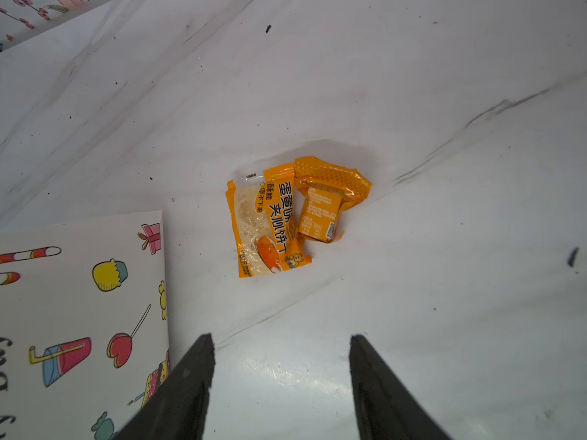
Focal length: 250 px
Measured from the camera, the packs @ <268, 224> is nine inches away.
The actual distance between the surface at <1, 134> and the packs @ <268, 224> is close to twenty-four inches.
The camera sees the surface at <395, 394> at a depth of three inches.
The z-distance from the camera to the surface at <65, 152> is fifteen inches.
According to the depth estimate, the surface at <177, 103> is twelve inches from the camera.
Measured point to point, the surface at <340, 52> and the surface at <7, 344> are twelve inches apart.
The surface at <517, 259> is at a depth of eight inches.
